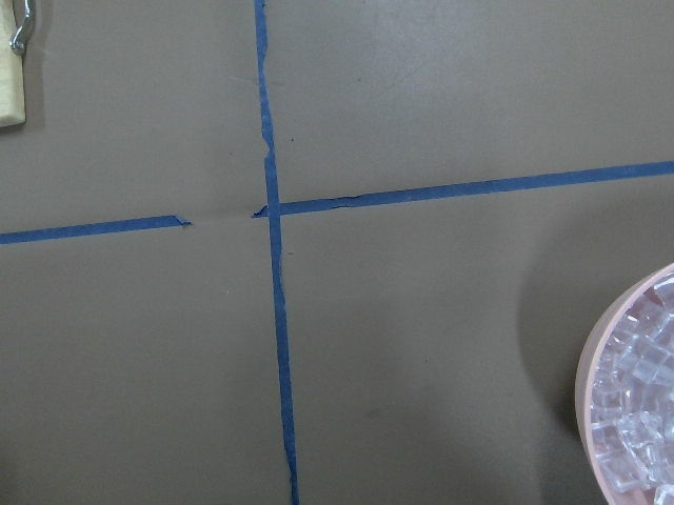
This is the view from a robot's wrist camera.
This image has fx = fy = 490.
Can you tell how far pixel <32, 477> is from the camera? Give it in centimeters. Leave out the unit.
42.3
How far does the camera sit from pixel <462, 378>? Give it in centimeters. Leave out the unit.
38.4
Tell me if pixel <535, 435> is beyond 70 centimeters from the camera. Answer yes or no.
no
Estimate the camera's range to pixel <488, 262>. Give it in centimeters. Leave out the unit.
38.6
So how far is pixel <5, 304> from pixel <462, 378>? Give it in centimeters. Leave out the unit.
40.3
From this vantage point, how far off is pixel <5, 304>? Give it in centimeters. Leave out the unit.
43.5
